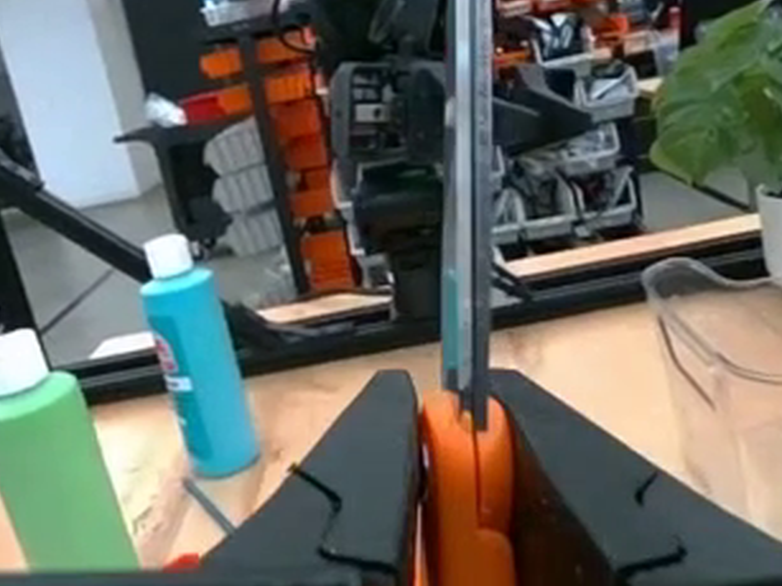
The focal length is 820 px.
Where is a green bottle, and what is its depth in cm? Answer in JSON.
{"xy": [36, 426], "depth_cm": 37.2}
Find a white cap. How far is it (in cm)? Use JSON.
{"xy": [14, 357], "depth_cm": 37.6}
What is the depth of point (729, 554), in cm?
5.9
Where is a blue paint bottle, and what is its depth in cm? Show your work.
Position in the image: (177, 296)
Endpoints: (163, 239), (230, 474)
Size in the image = √((230 - 163)² + (474 - 239)²) = 244 px
Physical size ≈ 16.5 cm
Depth = focal length × physical size / size in the image = 820 × 16.5 / 244 = 55.5 cm
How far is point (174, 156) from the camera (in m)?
3.566
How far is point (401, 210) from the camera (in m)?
0.676
